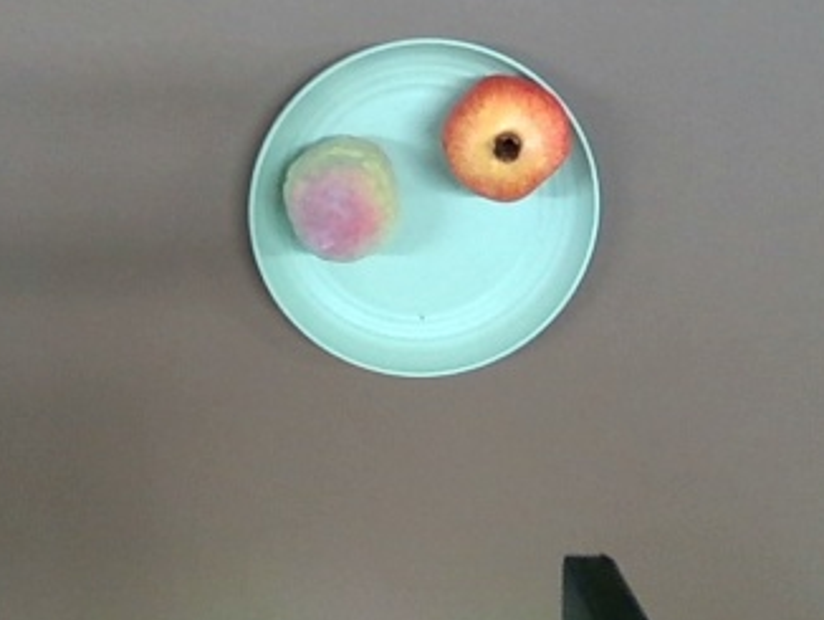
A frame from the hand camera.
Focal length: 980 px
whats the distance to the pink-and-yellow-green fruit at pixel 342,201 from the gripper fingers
16.8in
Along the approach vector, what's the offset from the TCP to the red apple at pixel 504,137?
16.0in
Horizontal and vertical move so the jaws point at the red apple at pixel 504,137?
4.3in to the right and 2.3in up
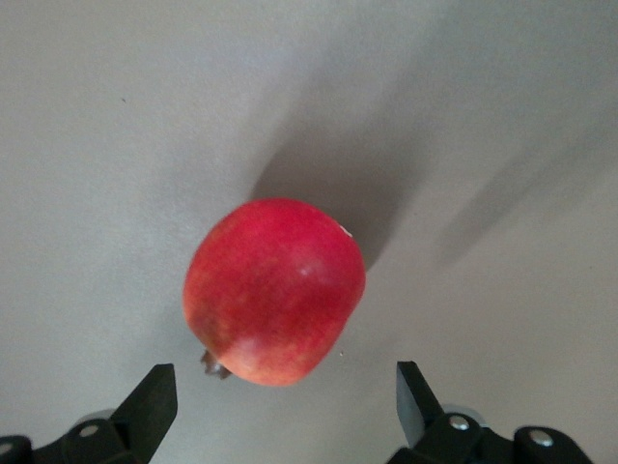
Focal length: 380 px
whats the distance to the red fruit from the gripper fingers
2.0in
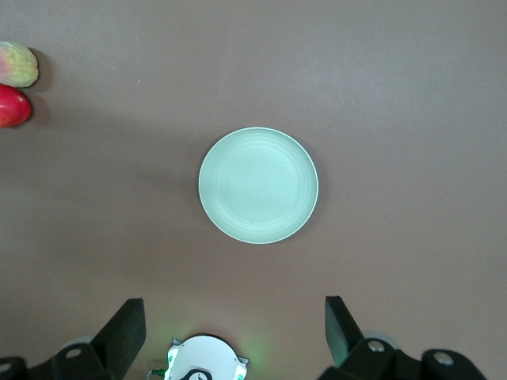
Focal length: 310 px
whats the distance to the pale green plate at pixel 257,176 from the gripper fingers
17.1in
